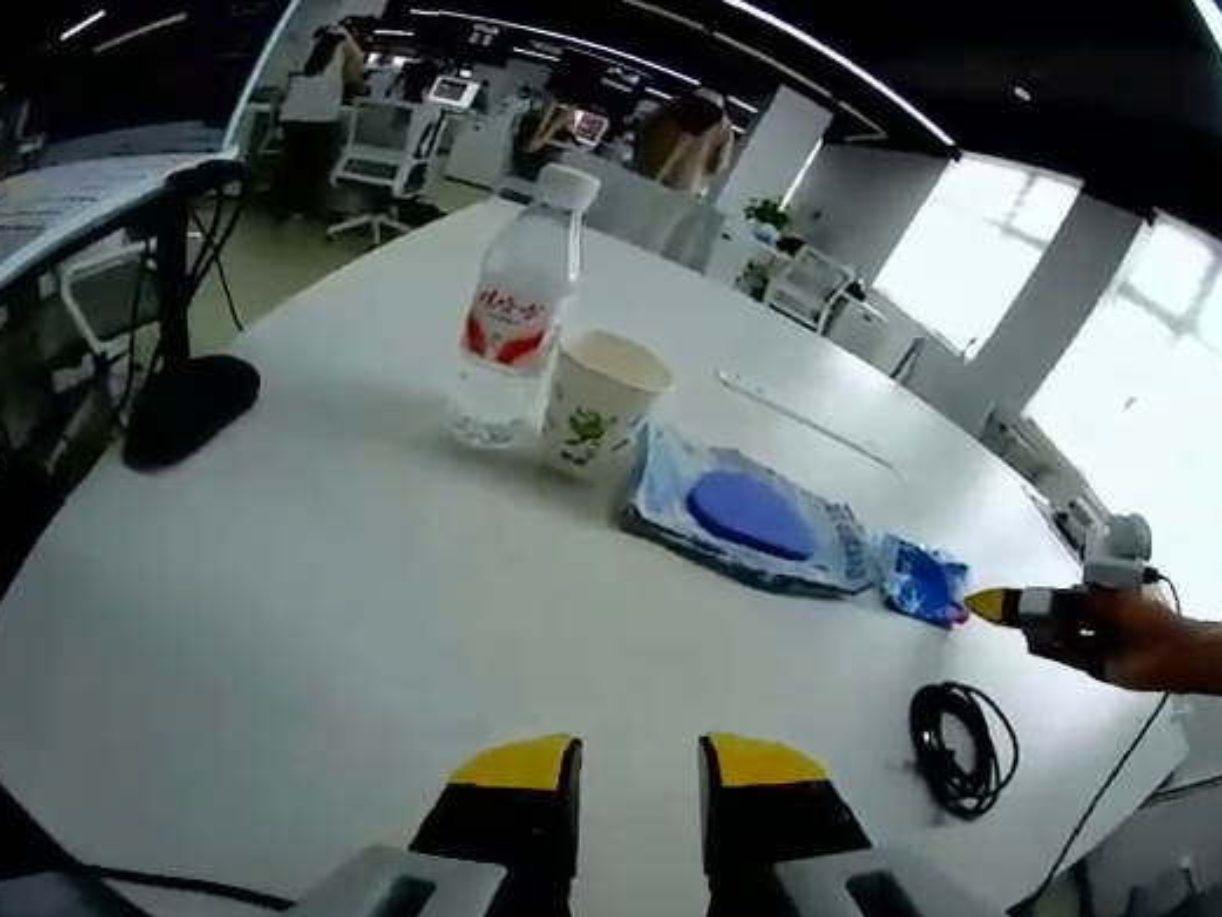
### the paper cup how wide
5.8 cm

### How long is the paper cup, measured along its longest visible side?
9.5 cm

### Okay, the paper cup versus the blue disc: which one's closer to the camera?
The paper cup

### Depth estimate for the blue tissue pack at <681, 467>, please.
35.8 cm

